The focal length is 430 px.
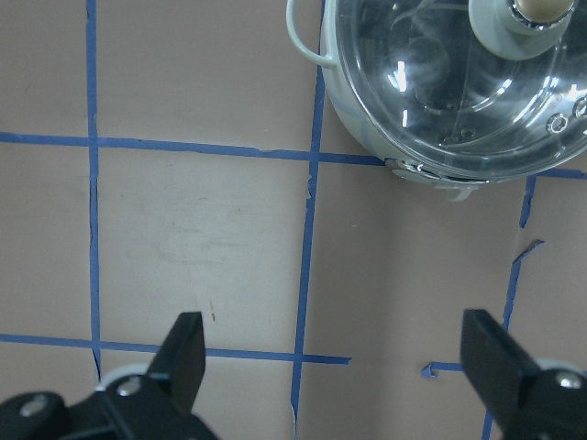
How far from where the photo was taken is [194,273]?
48.6cm

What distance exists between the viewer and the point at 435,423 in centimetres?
52.0

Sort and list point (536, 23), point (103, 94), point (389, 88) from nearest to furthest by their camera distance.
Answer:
1. point (536, 23)
2. point (389, 88)
3. point (103, 94)

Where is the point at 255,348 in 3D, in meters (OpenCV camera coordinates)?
(-0.053, 0.153, 0.502)

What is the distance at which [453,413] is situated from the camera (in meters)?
0.517

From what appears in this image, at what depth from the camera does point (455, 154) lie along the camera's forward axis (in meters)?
0.333

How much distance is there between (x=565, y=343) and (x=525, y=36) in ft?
1.271

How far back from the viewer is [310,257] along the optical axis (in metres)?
0.482

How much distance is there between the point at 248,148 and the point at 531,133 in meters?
0.270

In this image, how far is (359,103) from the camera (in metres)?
0.323

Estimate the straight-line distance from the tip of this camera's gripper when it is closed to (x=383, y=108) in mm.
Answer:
216

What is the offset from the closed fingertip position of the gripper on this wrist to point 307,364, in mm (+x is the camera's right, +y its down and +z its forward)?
(-4, 134, 346)

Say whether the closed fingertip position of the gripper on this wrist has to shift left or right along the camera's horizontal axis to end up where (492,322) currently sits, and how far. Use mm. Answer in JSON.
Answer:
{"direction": "right", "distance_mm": 48}

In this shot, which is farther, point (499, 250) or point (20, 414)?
point (499, 250)

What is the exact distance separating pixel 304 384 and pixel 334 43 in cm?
38.0

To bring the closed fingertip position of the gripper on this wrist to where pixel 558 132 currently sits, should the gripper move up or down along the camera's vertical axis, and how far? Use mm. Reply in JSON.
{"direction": "up", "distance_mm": 106}

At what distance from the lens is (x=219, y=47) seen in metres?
0.442

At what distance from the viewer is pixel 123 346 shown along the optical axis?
0.502m

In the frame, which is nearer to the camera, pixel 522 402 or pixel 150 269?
pixel 522 402

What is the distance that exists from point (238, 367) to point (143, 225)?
0.199 m

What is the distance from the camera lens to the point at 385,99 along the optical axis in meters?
0.408

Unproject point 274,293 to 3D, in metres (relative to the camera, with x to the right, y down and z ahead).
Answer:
(-0.030, 0.086, 0.490)

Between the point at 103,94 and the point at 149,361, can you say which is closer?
the point at 103,94

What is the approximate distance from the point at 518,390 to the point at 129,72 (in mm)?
455

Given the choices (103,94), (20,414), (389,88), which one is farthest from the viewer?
(103,94)

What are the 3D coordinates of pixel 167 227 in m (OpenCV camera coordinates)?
(-0.148, 0.010, 0.476)

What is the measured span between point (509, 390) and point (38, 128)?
0.501 meters
